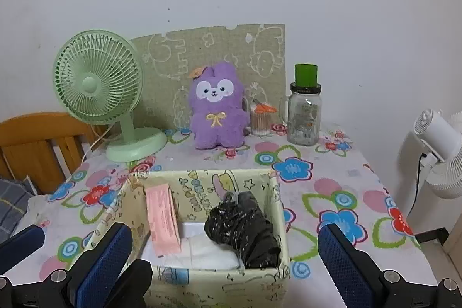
1. Reading across the image the way English is read, which one comes later, the green desk fan or the purple plush toy?
The purple plush toy.
2. Poking the green desk fan so it drifts toward the purple plush toy: right or left side, as the camera sees it?
Left.
3. Dragging both straight at the camera, does the purple plush toy reach it before the pink packet at <160, 211>?
No.
4. Which half, top or bottom, does the pink packet at <160, 211> occupy after the frame is given a three-quarter turn anticlockwise?
Top.
